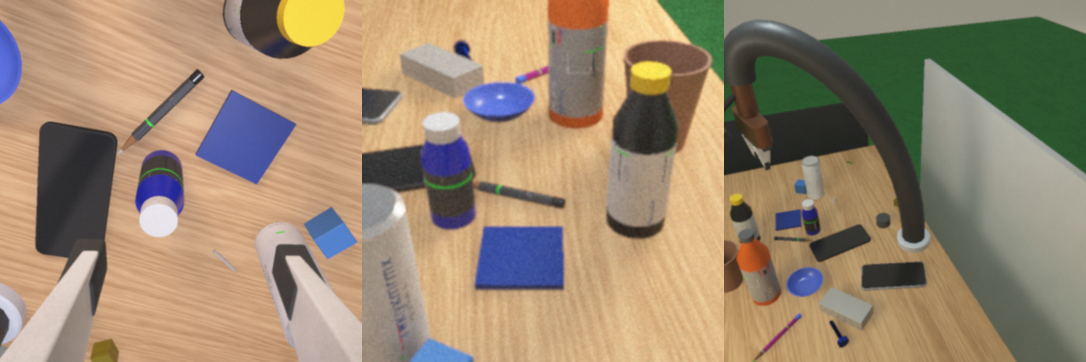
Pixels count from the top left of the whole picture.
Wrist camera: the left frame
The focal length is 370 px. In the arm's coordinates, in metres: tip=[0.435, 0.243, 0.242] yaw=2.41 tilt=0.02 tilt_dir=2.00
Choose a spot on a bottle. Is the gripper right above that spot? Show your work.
Bottle: pixel (160, 193)
Going straight down, the gripper lands at: (178, 90)
Offset right in the picture: about -0.014 m
Offset up in the picture: about -0.067 m
Picture right, in the arm's axes = (cos(yaw), sin(yaw)) = (cos(2.41), sin(2.41)) = (-0.744, 0.668)
Picture up, in the arm's axes = (-sin(yaw), cos(yaw)) = (-0.668, -0.744)
Move = offset right * picture right + offset up * picture up = -0.014 * (-0.744, 0.668) + (-0.067) * (-0.668, -0.744) = (0.055, 0.040) m
Goal = tip + move = (0.435, 0.243) + (0.055, 0.040) = (0.490, 0.283) m
Distance to move = sqrt(0.055^2 + 0.040^2) = 0.068 m
Lined up (within 0.02 m)? 0.068 >= 0.02, so no
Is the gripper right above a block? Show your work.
Block: pixel (330, 233)
Going straight down, the gripper lands at: (178, 90)
Offset right in the picture: about 0.157 m
Offset up in the picture: about -0.135 m
Picture right, in the arm's axes = (cos(yaw), sin(yaw)) = (cos(2.41), sin(2.41)) = (-0.744, 0.668)
Picture up, in the arm's axes = (-sin(yaw), cos(yaw)) = (-0.668, -0.744)
Move = offset right * picture right + offset up * picture up = 0.157 * (-0.744, 0.668) + (-0.135) * (-0.668, -0.744) = (-0.027, 0.205) m
Goal = tip + move = (0.435, 0.243) + (-0.027, 0.205) = (0.408, 0.448) m
Distance to move = sqrt((-0.027)^2 + 0.205^2) = 0.207 m
Lined up (within 0.02 m)? 0.207 >= 0.02, so no
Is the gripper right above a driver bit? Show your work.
Driver bit: pixel (224, 260)
Going straight down, the gripper lands at: (178, 90)
Offset right in the picture: about 0.058 m
Offset up in the picture: about -0.194 m
Picture right, in the arm's axes = (cos(yaw), sin(yaw)) = (cos(2.41), sin(2.41)) = (-0.744, 0.668)
Picture up, in the arm's axes = (-sin(yaw), cos(yaw)) = (-0.668, -0.744)
Move = offset right * picture right + offset up * picture up = 0.058 * (-0.744, 0.668) + (-0.194) * (-0.668, -0.744) = (0.086, 0.183) m
Goal = tip + move = (0.435, 0.243) + (0.086, 0.183) = (0.521, 0.426) m
Distance to move = sqrt(0.086^2 + 0.183^2) = 0.202 m
Lined up (within 0.02 m)? 0.202 >= 0.02, so no
